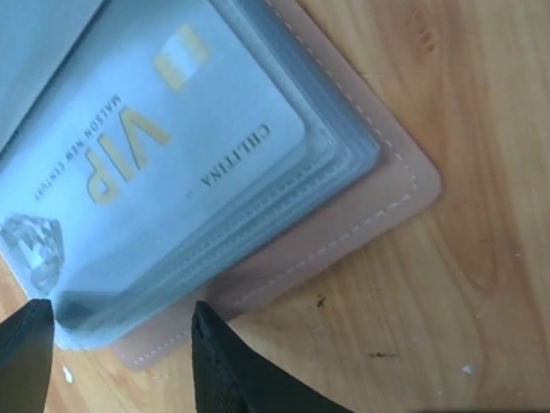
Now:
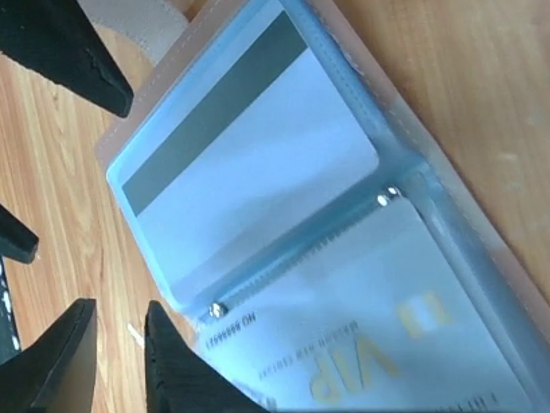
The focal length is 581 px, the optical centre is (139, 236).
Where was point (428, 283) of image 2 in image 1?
[180, 15]
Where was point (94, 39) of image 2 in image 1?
out of view
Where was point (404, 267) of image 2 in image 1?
[152, 4]
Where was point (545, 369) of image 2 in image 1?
[314, 86]
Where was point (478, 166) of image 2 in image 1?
out of view
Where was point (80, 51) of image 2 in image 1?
out of view
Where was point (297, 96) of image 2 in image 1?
out of view
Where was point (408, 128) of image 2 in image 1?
out of view
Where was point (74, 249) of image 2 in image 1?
out of view
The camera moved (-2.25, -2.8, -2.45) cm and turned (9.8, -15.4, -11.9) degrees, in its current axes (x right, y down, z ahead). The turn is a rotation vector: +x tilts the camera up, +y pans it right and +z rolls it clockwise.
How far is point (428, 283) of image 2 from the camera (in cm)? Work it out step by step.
Same point in image 1: (180, 15)
Lens distortion: small
With the camera's turn undone = (180, 15) rotated by (-9.8, 15.4, 11.9) degrees = (374, 142)
Parallax in y = 142 - 283 = -141 px
Pixels from centre = 142 - 236 = -94 px
Depth = (focal length * move down - pixels from centre * move ahead) / parallax = (581 * (-2.8) - (-94) * (-2.45)) / (-141) = (-1626.8 - 230.3) / (-141) = -1857.1 / (-141) = 13.2 cm
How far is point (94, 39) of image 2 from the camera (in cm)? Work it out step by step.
Same point in image 1: out of view, so can't triangulate
Depth ~ 14.4 cm
